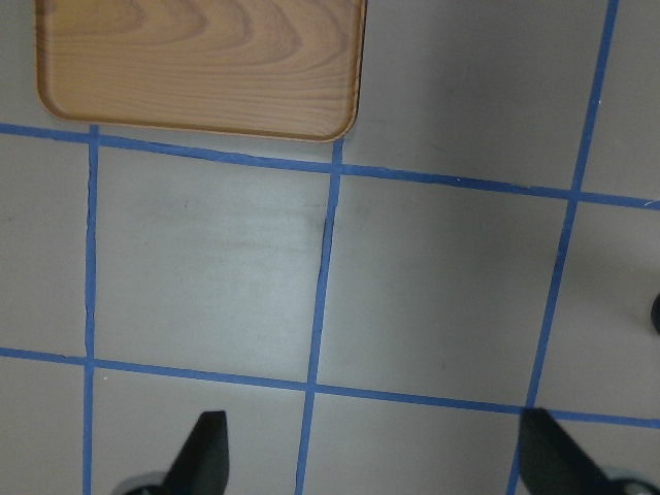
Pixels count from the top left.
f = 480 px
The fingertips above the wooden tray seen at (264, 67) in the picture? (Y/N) N.
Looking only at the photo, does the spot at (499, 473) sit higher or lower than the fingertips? Lower.
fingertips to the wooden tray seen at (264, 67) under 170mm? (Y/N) N.
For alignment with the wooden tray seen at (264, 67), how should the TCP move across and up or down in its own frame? 78mm to the left / 199mm up.
